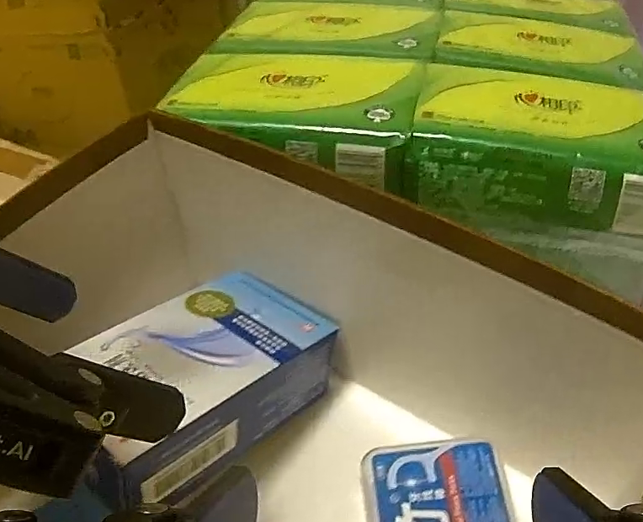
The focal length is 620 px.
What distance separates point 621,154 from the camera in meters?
0.26

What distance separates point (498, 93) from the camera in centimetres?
30.2

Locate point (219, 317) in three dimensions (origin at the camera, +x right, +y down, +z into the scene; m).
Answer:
(-0.044, 0.024, 0.266)

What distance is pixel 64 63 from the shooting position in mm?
928

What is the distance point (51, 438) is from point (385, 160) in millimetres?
205

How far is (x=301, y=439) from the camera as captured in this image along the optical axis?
0.28m

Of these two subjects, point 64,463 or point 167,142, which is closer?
point 64,463

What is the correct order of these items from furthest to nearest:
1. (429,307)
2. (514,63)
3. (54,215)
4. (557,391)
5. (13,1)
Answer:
(13,1) > (514,63) > (54,215) > (429,307) > (557,391)

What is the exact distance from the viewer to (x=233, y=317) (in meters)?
0.27

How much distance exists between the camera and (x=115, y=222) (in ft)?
0.92

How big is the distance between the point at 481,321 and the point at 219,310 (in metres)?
0.12

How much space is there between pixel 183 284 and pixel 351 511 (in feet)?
0.51

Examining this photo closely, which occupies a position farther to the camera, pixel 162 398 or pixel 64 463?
pixel 162 398

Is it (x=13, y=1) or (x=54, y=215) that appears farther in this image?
(x=13, y=1)

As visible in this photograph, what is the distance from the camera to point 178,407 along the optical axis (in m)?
0.19

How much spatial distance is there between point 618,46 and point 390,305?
244 mm

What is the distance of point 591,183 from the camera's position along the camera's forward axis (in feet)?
0.87

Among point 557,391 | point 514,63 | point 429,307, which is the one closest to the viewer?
point 557,391

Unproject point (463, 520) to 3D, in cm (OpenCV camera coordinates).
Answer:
(5.0, 9.3, 20.9)

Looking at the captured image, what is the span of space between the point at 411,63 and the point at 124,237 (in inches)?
6.83

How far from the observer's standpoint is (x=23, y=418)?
11.0 centimetres

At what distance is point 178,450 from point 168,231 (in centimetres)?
13.1

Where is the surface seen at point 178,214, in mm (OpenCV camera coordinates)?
(-71, -24, 308)
